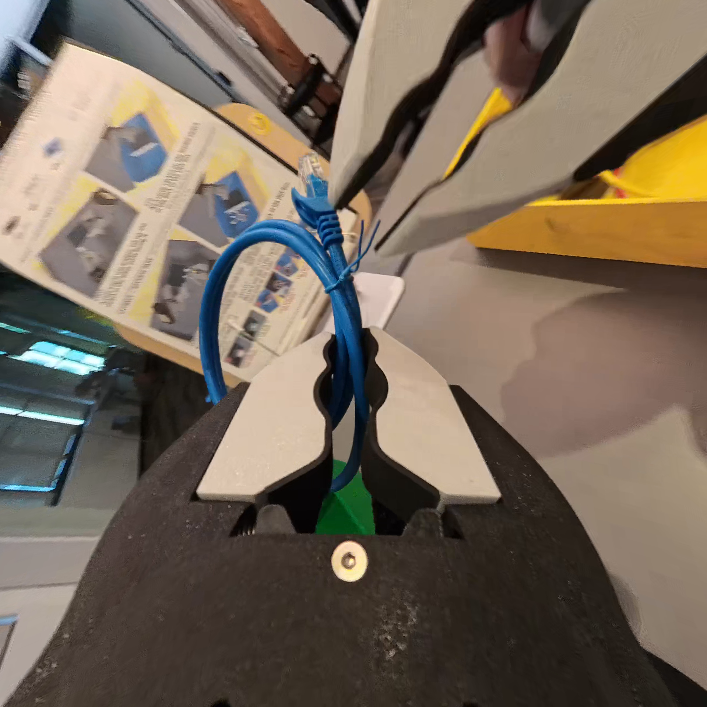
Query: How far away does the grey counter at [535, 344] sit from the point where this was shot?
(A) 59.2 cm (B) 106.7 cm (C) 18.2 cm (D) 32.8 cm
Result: (D) 32.8 cm
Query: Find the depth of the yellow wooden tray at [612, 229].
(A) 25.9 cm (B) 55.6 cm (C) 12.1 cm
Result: (A) 25.9 cm
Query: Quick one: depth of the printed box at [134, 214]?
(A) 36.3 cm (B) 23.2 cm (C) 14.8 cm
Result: (A) 36.3 cm
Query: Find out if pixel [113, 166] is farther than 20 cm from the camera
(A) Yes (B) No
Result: (A) Yes
